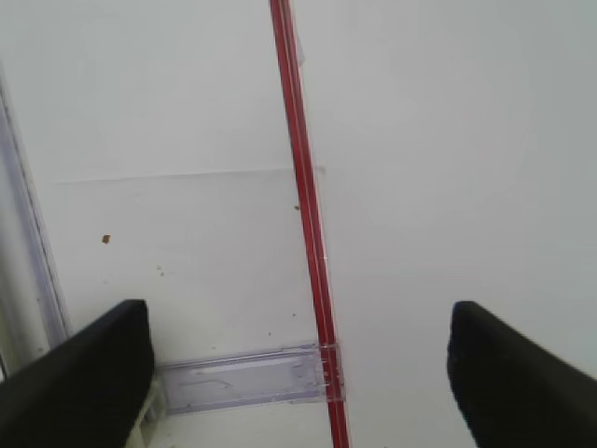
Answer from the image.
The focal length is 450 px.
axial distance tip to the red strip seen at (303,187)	15.5cm
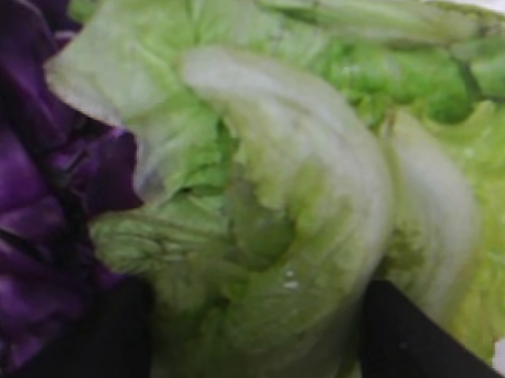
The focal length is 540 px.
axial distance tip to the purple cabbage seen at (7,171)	0.9cm
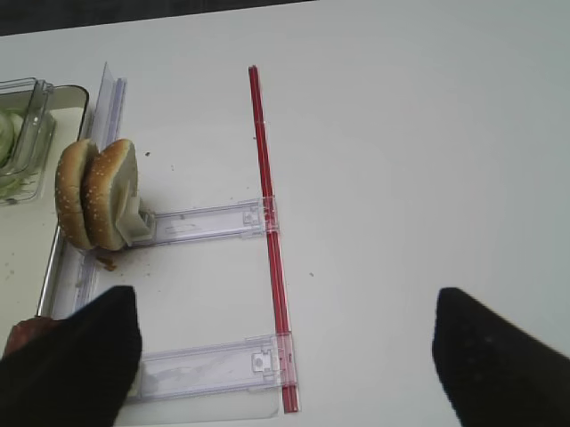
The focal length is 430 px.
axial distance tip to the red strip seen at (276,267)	22.9cm
